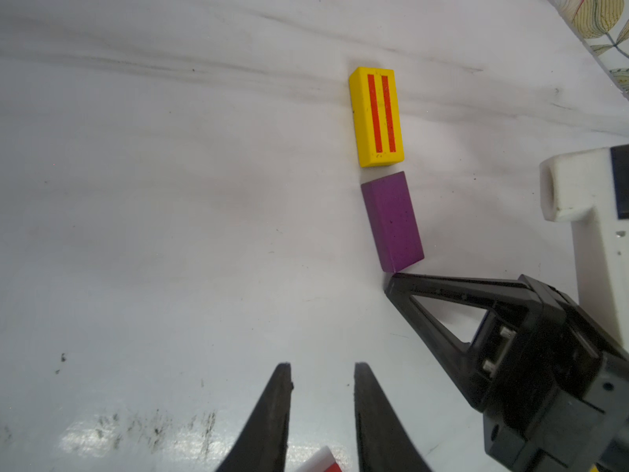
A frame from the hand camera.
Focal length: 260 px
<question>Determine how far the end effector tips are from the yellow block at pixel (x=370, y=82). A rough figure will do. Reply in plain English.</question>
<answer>From the fingertips, the distance to the yellow block at pixel (x=370, y=82) comes to 16 cm.</answer>
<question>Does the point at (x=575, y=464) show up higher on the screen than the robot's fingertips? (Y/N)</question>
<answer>N.</answer>
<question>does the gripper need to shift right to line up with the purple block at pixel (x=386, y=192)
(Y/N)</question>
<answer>Y.</answer>
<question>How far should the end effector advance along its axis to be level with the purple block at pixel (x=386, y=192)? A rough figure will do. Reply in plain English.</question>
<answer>To be level with the purple block at pixel (x=386, y=192), the gripper must still advance 10 cm.</answer>
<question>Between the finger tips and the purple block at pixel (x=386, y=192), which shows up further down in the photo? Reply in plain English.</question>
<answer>The finger tips are further down in the photo.</answer>
